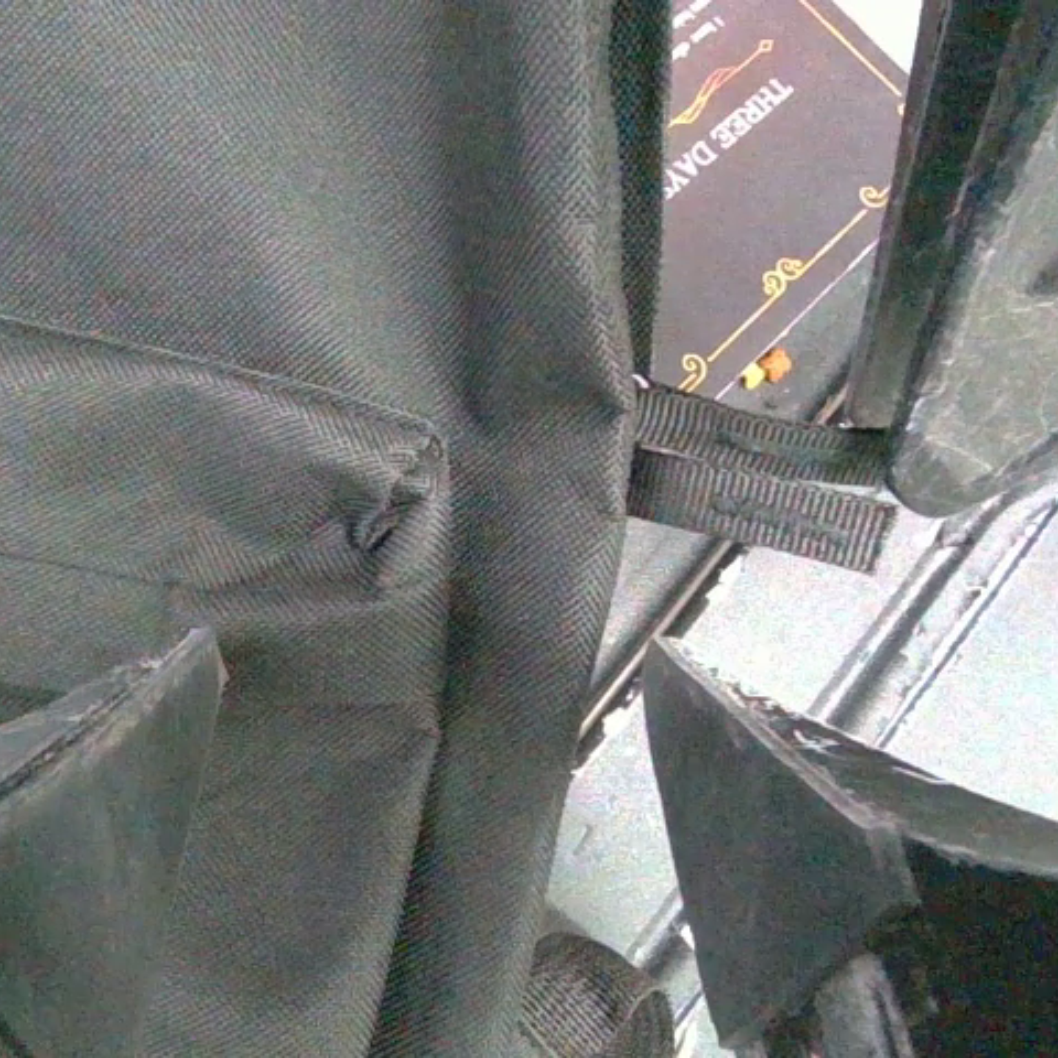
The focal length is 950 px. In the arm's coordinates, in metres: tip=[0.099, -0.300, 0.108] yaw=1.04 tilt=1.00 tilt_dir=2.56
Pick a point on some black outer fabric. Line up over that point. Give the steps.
Black outer fabric: pixel (234, 214)
Spot straight below the gripper: (416, 658)
Gap right in the picture ≈ -0.031 m
Gap up in the picture ≈ 0.072 m
Picture right, in the arm's axes = (cos(yaw), sin(yaw)) = (cos(1.04), sin(1.04)) = (0.506, 0.862)
Picture up, in the arm's axes = (-sin(yaw), cos(yaw)) = (-0.862, 0.506)
Move = gap right × picture right + gap up × picture up = -0.031 × (0.506, 0.862) + 0.072 × (-0.862, 0.506) = (-0.078, 0.010) m
Target = tip + move = (0.099, -0.300) + (-0.078, 0.010) = (0.021, -0.290) m
Length of the move = √((-0.078)² + 0.010²) = 0.079 m
Lined up to begin with (within 0.02 m)? 0.079 ≥ 0.02, so no
